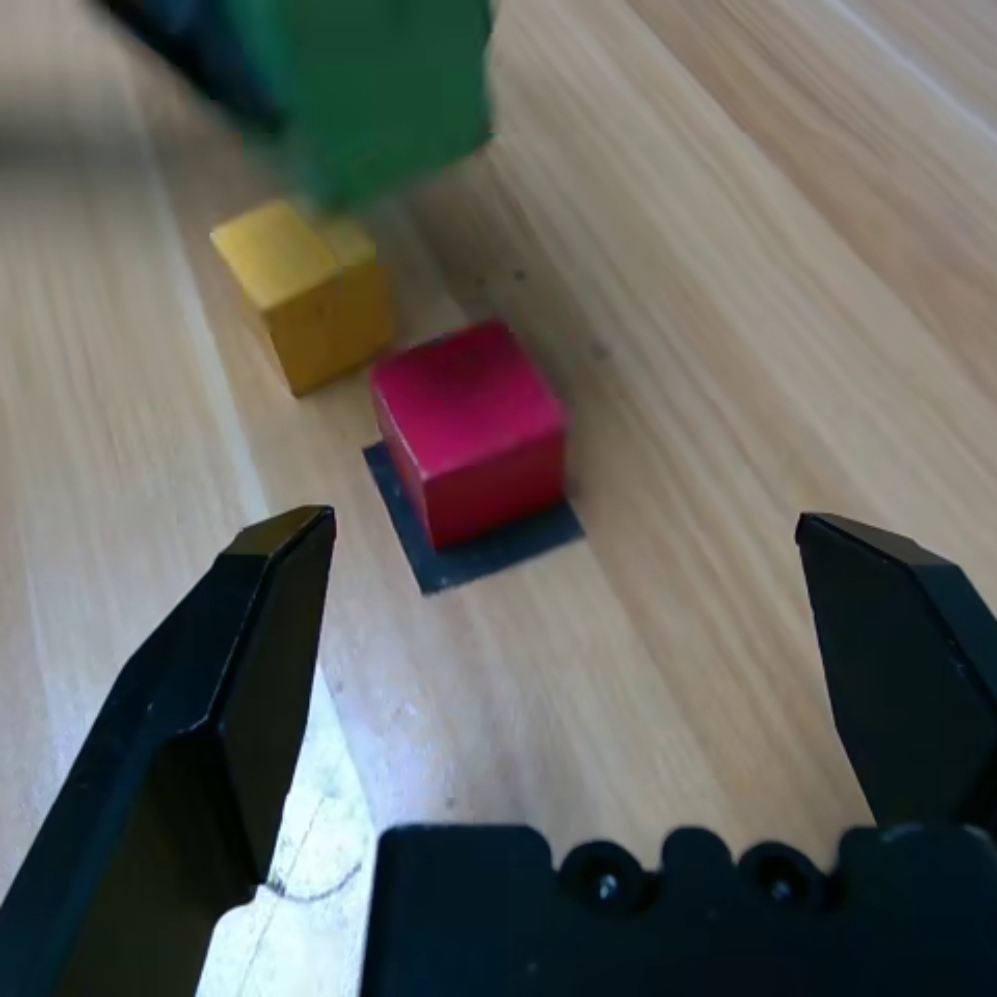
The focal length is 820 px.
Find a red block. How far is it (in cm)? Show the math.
Position in the image: (470, 416)
Endpoints: (439, 340), (513, 520)
Span in the image = sqrt((513 - 439)**2 + (520 - 340)**2) = 195 px
Actual span ~ 5.4 cm
Depth = focal length * actual span / span in the image = 820 * 5.4 / 195 = 22.7 cm
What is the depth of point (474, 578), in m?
0.228
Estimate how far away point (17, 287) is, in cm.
29.2
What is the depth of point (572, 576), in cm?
22.8
